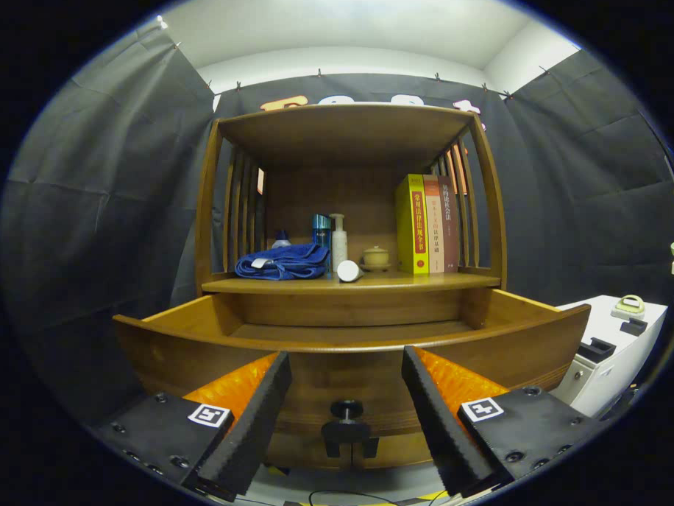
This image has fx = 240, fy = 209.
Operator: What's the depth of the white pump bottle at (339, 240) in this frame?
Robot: 28.0in or so.
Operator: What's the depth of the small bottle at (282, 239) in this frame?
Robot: 28.8in or so.
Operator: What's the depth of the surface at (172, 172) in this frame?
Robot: 33.2in or so.
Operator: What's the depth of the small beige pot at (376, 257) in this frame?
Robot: 26.4in or so.
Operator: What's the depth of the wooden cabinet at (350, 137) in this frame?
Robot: 21.5in or so.
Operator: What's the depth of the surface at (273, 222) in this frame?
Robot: 30.5in or so.
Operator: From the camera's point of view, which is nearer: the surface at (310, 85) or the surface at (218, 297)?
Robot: The nearer one is the surface at (218, 297).
